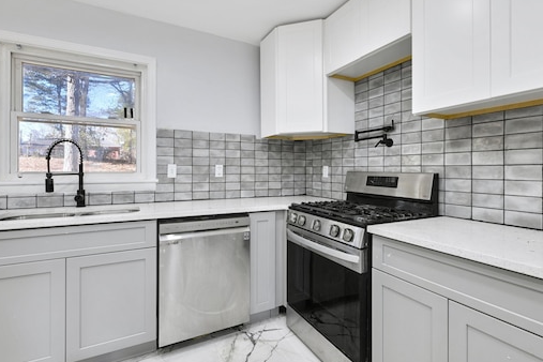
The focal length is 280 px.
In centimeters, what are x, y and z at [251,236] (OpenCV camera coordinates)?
(-15, 41, 212)

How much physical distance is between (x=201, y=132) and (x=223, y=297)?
141 centimetres

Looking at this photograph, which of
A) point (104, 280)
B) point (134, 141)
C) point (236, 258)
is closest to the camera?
point (104, 280)

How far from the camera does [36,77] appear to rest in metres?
2.10

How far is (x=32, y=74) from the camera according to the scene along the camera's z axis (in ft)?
6.85

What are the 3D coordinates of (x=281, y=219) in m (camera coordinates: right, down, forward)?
(0.08, 0.30, 2.24)

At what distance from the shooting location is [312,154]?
2.95m

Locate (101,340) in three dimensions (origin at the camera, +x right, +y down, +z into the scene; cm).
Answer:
(-100, 94, 173)

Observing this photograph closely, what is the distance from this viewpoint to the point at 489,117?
1505mm

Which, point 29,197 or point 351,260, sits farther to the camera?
point 29,197

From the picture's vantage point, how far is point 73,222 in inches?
63.7

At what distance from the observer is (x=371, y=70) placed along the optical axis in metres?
2.16

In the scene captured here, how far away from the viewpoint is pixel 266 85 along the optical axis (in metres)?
2.58

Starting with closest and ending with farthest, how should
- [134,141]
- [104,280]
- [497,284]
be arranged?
[497,284] → [104,280] → [134,141]

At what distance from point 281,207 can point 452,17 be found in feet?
5.11

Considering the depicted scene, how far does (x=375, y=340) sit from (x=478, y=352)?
517 mm

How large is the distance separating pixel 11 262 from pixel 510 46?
2590 millimetres

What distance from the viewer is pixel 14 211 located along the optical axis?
1939mm

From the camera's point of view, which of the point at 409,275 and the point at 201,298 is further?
the point at 201,298

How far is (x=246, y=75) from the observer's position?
2.75 m

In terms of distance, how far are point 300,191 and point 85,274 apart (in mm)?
2005

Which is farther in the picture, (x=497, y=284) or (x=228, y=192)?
(x=228, y=192)

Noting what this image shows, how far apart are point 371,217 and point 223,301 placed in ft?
3.90
